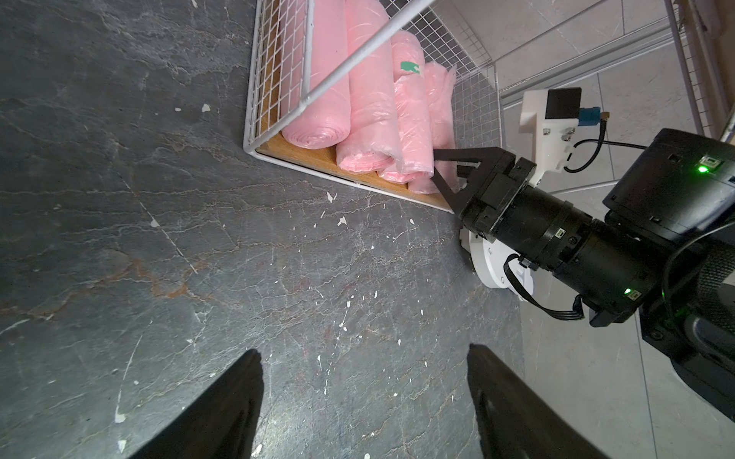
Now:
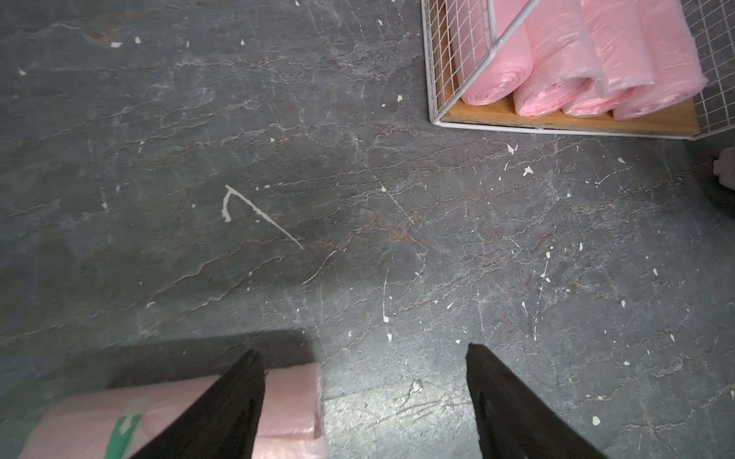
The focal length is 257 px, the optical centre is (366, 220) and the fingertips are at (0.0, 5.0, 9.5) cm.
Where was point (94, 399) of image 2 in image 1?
out of view
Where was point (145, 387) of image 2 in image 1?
out of view
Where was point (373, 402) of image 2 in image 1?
out of view
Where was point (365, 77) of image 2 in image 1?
[153, 61]
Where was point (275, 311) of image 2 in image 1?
out of view
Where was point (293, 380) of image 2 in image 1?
out of view
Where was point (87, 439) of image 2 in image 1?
out of view
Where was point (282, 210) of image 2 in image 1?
out of view
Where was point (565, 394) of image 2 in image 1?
[345, 441]
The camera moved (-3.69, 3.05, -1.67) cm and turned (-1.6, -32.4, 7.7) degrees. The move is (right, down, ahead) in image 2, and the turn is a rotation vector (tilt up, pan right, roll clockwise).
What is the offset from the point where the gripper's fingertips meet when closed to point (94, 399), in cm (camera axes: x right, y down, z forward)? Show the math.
Same point in image 1: out of view, so can't triangulate
Estimated depth ≈ 13.4 cm
Right of the camera ≈ -14.2 cm
Down from the camera ≈ 8.8 cm
Offset = (right, down, depth) - fingertips = (-14.2, 8.8, 13.4) - (0.0, 5.0, 9.5) = (-14.2, 3.8, 3.9) cm
Between the fingers? no
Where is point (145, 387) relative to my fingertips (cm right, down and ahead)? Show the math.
Same point in image 1: out of view, so can't triangulate
Estimated depth ≈ 14.5 cm
Right of the camera ≈ -12.5 cm
Down from the camera ≈ 8.9 cm
Offset = (right, down, depth) - fingertips = (-12.5, 8.9, 14.5) - (0.0, 5.0, 9.5) = (-12.5, 3.9, 5.0) cm
Between the fingers? no
